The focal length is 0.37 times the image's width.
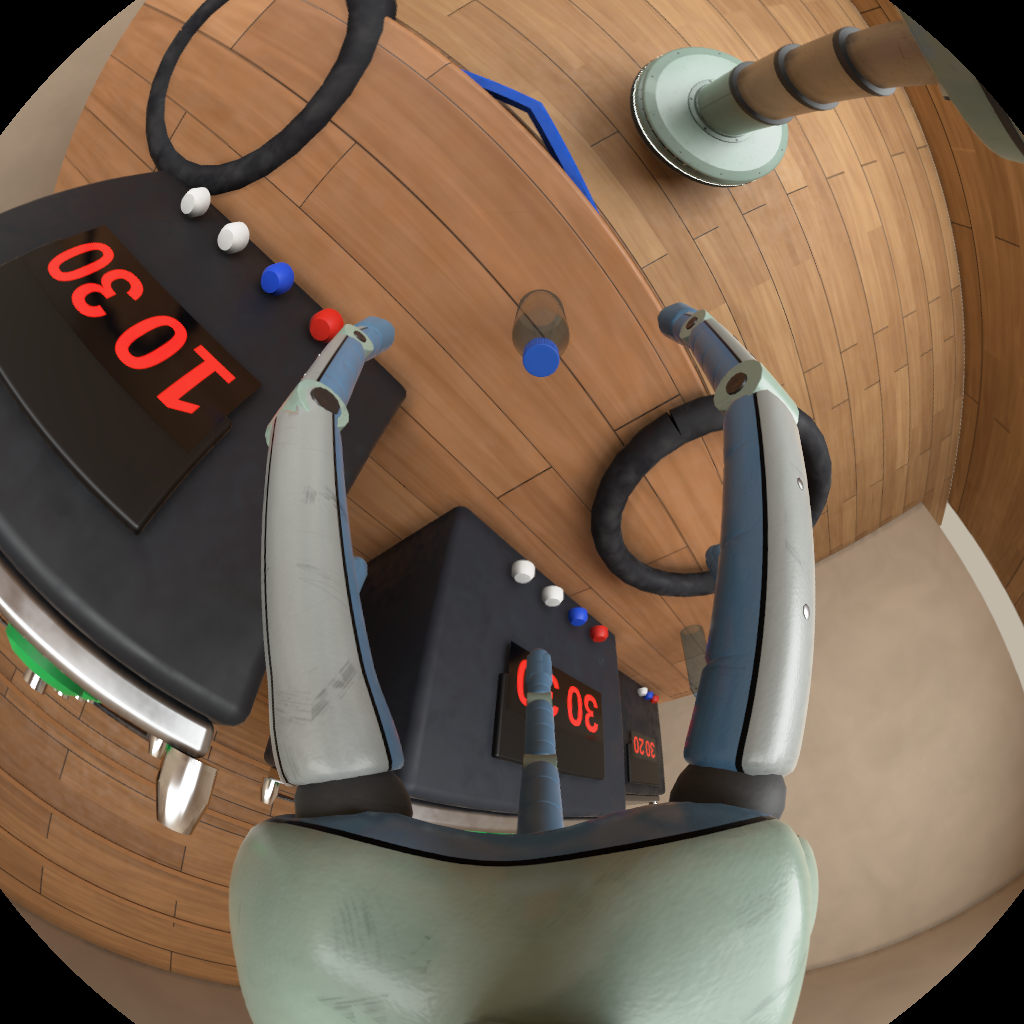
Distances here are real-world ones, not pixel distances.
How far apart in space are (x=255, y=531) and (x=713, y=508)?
2.368ft

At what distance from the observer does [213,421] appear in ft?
0.840

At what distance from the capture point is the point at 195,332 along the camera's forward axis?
0.843 feet

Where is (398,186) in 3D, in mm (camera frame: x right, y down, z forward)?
(-141, -406, 341)

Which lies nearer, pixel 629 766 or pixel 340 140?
pixel 340 140

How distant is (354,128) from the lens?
0.906ft

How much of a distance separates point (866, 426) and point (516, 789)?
6.919 ft

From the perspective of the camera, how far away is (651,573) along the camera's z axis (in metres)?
0.754

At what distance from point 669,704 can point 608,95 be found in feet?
9.913

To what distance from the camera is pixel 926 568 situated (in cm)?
133.0

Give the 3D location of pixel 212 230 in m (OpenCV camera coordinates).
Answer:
(-0.414, -0.389, 0.309)

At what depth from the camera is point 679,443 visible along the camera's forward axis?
1.700 ft

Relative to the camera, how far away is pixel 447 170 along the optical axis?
0.329 metres

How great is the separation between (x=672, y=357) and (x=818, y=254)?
3.987ft

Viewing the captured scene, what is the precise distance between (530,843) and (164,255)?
568 millimetres

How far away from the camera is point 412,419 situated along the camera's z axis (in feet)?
1.917

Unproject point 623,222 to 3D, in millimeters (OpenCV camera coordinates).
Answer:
(356, -925, 944)

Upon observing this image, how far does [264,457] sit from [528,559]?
0.581 m

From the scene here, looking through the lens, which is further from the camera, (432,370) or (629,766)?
(629,766)

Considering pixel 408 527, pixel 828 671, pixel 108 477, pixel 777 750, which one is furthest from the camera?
pixel 828 671

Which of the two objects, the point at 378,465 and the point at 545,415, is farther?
the point at 378,465

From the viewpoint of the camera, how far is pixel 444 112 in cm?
27.1

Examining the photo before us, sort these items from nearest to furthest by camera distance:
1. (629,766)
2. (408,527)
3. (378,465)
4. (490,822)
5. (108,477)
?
(108,477), (490,822), (378,465), (408,527), (629,766)
